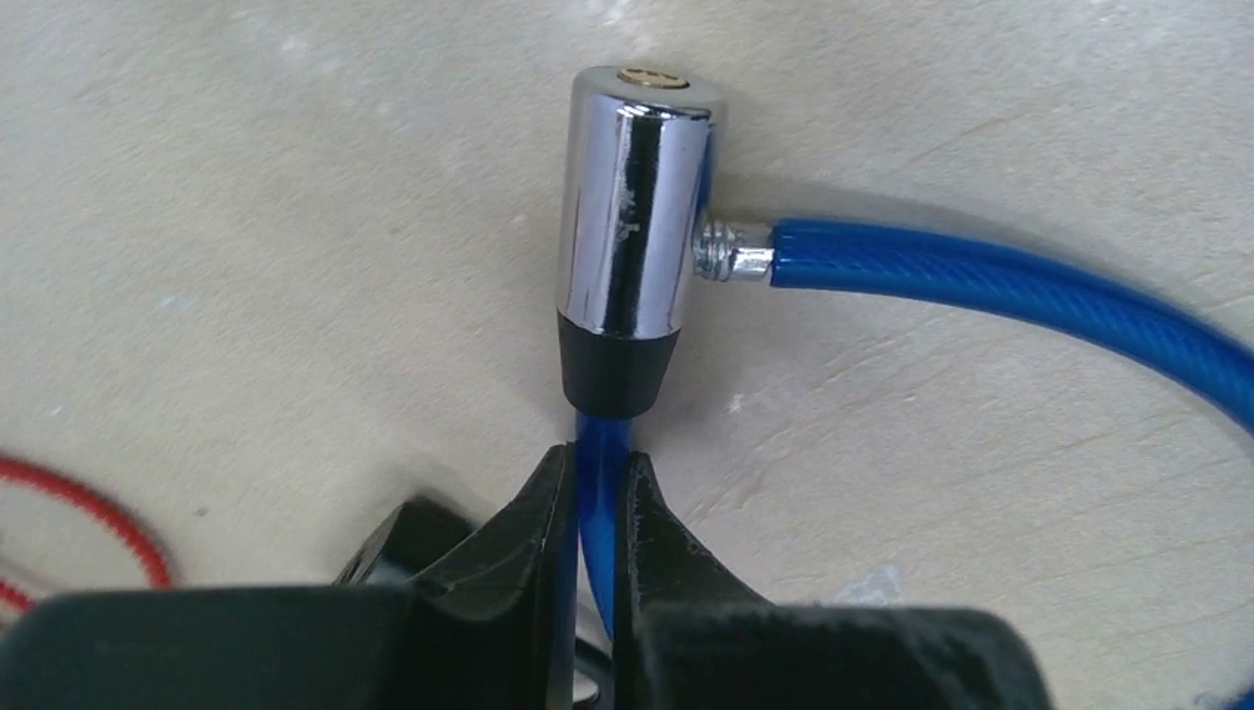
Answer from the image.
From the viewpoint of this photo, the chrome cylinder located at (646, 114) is 9.1 centimeters away.
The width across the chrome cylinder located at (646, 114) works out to 2.3 centimeters.
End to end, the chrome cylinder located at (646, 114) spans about 4.3 centimeters.
